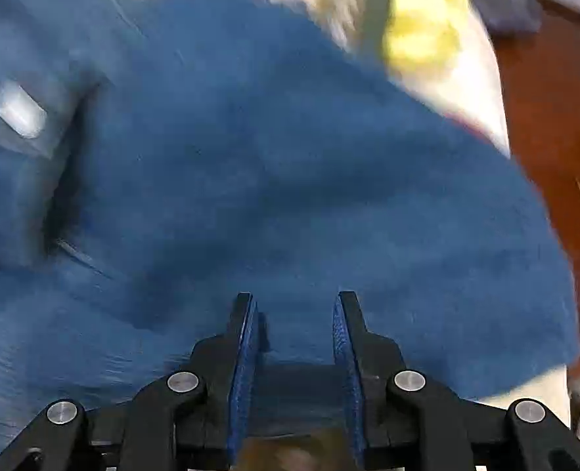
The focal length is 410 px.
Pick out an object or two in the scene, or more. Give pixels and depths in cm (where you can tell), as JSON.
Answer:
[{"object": "plain blue denim panel", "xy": [290, 163]}, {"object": "metal button", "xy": [18, 114], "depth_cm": 13.2}]

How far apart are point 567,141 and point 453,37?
3.211 ft

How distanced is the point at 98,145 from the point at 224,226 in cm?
6.2

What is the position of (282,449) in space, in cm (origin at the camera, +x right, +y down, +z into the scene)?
(-0.3, 8.4, 14.3)

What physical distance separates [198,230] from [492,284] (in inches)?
4.95

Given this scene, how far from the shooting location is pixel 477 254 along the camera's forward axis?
166mm

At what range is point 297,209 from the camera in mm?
157

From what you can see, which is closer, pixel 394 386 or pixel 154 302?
pixel 394 386

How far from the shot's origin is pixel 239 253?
15.1 cm

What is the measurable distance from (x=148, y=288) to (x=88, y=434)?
0.272 ft

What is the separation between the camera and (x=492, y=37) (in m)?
1.089

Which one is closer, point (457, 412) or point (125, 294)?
point (457, 412)

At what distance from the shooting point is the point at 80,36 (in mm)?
164

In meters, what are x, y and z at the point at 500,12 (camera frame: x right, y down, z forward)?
(0.658, -0.679, 0.991)

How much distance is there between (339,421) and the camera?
0.134m

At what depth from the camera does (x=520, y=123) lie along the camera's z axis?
3.194 feet

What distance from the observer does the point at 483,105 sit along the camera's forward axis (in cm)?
32.5

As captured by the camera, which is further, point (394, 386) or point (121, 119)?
point (121, 119)
